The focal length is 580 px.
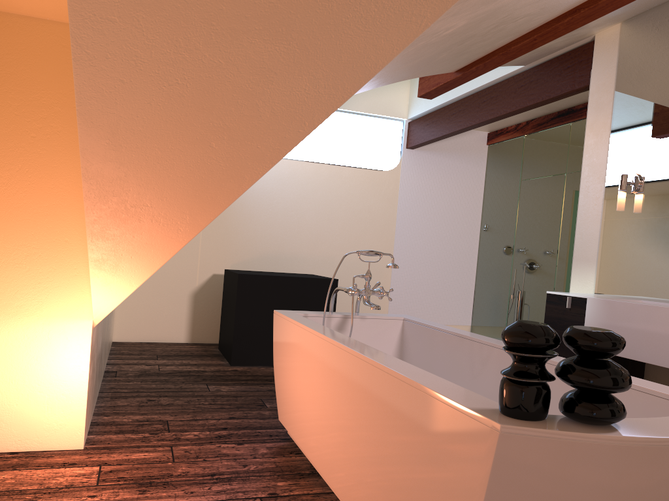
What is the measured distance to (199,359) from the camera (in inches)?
195

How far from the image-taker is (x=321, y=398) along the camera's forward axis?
90.7 inches

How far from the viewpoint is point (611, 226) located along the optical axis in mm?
3469

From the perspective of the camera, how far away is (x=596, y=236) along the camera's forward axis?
3.60 meters

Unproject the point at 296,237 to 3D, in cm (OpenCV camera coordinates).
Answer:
(-40, -38, 602)

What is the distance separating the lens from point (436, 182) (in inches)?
256

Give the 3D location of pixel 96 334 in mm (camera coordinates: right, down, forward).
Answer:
(-1222, 315, 2970)

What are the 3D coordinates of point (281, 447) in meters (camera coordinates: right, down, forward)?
(-0.26, 0.87, 2.90)

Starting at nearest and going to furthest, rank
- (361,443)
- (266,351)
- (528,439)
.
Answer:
(528,439)
(361,443)
(266,351)

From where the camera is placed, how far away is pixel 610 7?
2331 mm

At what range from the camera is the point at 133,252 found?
6.93 feet

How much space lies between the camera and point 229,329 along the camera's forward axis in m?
4.96

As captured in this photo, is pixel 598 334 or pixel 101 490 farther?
pixel 101 490

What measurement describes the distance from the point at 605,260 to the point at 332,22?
110 inches

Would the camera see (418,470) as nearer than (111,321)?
Yes

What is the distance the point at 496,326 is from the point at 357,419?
4.68 m

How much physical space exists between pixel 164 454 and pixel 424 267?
14.2 ft

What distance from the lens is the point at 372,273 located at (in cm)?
632

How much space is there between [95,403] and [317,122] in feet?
8.42

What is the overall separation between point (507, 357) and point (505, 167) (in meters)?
4.46

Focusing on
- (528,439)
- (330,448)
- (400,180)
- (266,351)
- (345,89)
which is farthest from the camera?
(400,180)

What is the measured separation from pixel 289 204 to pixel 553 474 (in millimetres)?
5007

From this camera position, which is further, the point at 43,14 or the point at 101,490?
the point at 43,14
